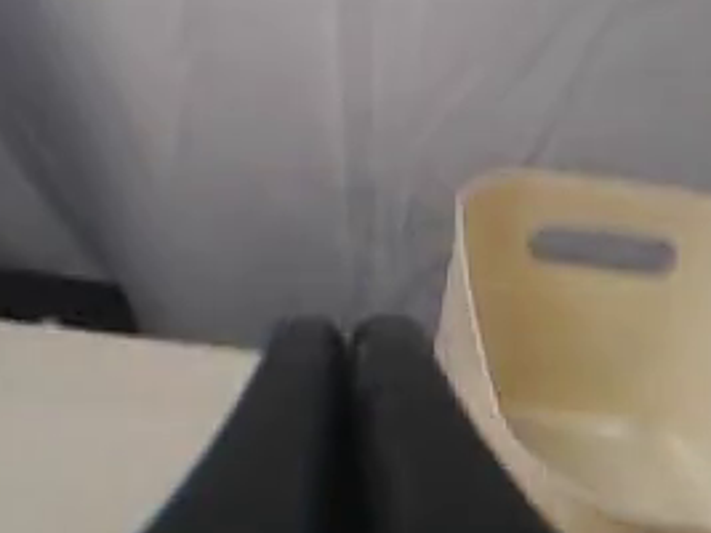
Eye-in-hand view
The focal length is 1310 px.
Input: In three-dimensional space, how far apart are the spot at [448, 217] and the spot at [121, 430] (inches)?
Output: roughly 11.3 inches
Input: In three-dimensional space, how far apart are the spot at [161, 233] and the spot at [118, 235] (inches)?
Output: roughly 1.5 inches
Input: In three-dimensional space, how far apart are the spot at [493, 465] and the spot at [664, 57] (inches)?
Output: roughly 28.6 inches
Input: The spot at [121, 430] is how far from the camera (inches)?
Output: roughly 26.1 inches
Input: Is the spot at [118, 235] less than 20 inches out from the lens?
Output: no
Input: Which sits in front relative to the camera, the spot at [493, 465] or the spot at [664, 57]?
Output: the spot at [493, 465]
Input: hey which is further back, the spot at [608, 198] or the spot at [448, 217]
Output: the spot at [448, 217]
